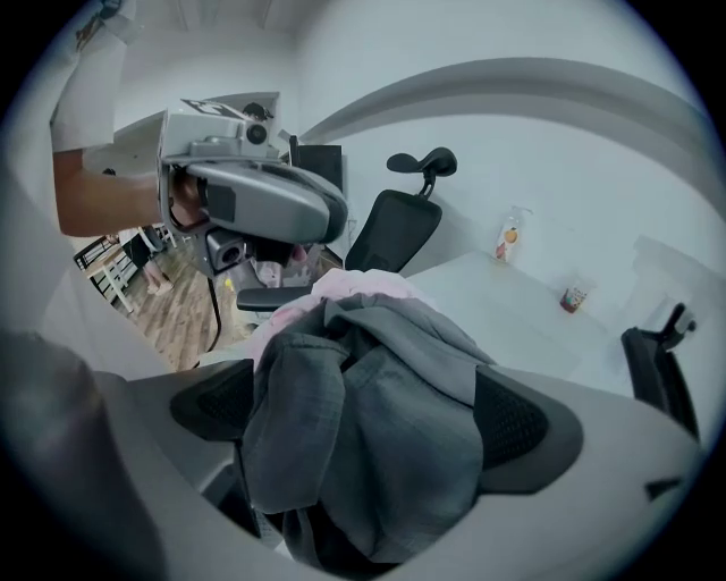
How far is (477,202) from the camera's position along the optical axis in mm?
603

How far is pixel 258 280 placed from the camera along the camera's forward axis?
564 millimetres

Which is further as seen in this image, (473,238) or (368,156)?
(368,156)

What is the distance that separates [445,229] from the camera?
2.587 ft

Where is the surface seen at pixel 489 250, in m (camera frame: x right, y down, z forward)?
(0.557, -0.155, 0.628)

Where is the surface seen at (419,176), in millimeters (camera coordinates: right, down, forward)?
(314, -583, 793)

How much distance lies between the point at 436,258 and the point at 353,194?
2.998ft

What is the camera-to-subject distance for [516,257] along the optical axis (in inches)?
21.00

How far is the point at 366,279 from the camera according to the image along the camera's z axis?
33.6 centimetres

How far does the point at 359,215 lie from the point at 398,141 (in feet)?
2.239

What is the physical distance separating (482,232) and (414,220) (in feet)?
1.095

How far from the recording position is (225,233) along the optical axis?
0.123m

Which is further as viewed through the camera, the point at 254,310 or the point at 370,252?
the point at 370,252

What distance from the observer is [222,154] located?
10.2 cm

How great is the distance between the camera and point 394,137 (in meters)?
0.805

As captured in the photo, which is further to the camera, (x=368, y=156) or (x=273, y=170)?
(x=368, y=156)

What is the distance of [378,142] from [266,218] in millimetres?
1226

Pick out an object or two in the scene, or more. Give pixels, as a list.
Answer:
- grey garment (374, 421)
